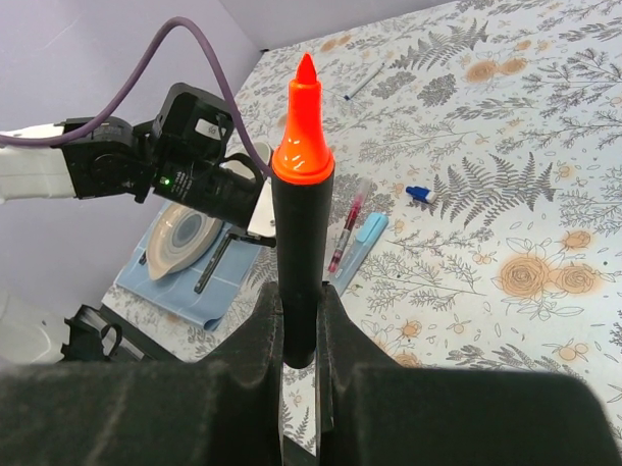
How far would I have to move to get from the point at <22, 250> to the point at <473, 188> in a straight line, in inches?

30.3

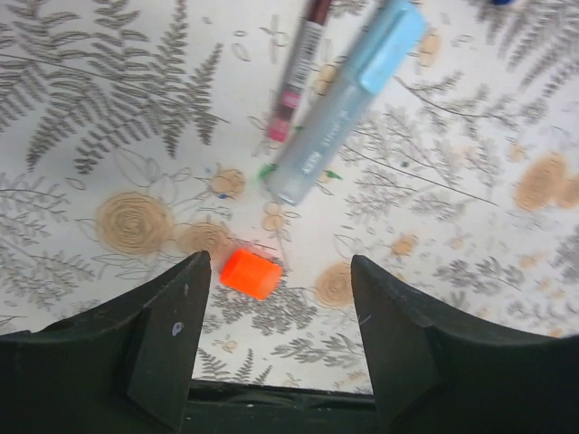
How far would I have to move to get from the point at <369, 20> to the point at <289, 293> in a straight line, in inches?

6.9

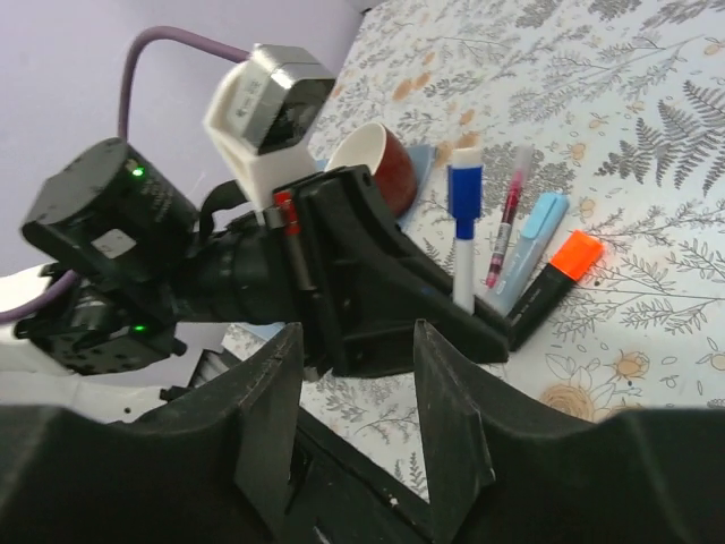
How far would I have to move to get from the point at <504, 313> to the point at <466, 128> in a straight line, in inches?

9.6

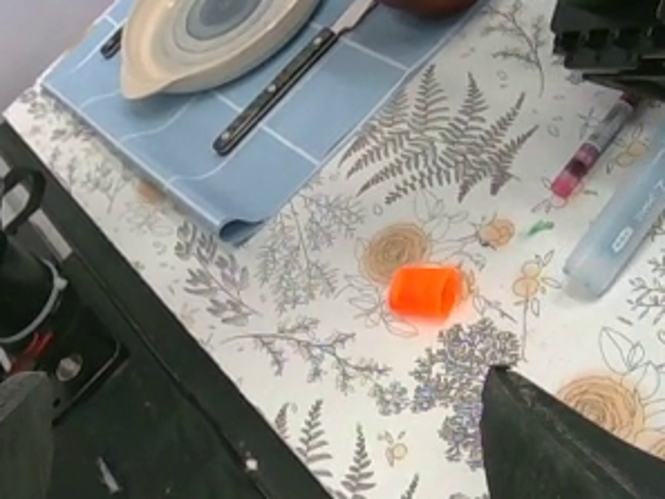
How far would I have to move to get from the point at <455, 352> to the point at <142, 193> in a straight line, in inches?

11.4

